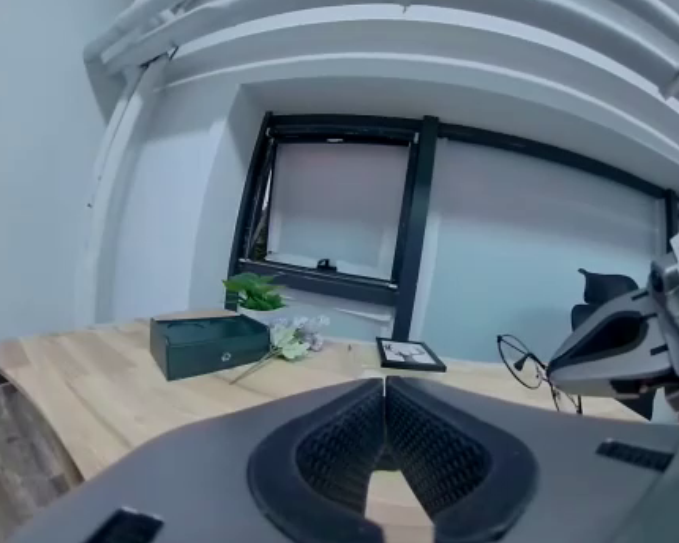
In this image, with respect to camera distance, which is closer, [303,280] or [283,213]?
[303,280]

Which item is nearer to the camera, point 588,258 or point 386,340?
point 386,340

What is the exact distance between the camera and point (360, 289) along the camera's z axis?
1.118 meters

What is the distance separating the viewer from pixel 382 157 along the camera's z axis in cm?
118.3

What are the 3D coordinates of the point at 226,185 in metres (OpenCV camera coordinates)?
(-0.573, -0.423, 1.131)

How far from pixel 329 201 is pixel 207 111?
2.671 feet

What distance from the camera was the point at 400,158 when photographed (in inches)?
45.44

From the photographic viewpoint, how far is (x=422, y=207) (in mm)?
1028

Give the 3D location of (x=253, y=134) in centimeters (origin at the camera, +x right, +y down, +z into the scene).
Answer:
(-49.6, -74.5, 120.6)

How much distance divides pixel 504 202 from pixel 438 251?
43.9cm

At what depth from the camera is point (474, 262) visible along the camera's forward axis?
1.045m

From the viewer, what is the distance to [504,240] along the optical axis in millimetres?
998

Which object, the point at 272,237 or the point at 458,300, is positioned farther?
the point at 272,237

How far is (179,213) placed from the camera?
106.3 cm

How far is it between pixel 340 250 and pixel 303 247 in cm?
22.0

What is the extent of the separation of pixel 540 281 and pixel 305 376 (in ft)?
3.900

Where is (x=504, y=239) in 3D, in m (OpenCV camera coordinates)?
(0.816, -0.164, 0.998)

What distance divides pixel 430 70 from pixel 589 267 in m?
1.294

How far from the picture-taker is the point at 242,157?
1178mm

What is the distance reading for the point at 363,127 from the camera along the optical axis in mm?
1109

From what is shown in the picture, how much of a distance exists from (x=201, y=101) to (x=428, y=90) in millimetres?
1170
